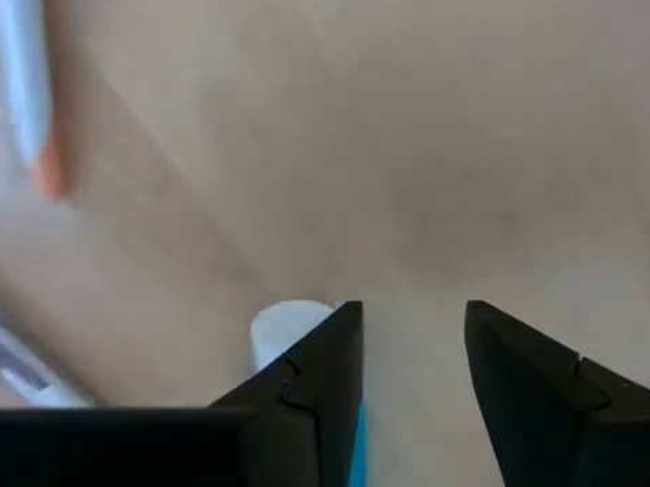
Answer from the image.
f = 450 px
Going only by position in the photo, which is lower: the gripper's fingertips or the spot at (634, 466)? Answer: the spot at (634, 466)
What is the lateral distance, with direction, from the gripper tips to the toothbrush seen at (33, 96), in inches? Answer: 3.8 left
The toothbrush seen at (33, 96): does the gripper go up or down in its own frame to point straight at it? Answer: up
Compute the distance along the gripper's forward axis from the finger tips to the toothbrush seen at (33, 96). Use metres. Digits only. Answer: 0.021
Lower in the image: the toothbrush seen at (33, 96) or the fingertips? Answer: the fingertips
